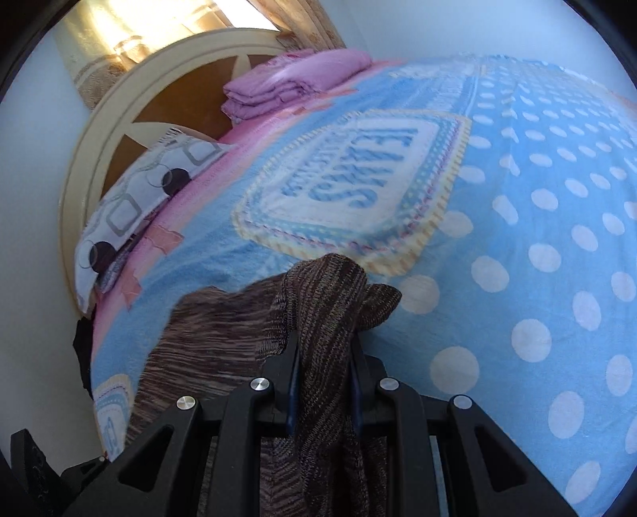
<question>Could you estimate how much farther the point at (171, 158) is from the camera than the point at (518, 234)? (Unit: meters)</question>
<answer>roughly 0.355 m</answer>
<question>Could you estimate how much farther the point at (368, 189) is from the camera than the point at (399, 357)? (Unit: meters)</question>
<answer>roughly 0.105 m</answer>
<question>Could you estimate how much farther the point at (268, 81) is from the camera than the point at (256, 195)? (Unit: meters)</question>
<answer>roughly 0.330 m</answer>
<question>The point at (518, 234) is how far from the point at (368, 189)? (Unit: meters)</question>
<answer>roughly 0.154 m</answer>
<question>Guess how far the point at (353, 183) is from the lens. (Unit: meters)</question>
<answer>roughly 0.257 m</answer>
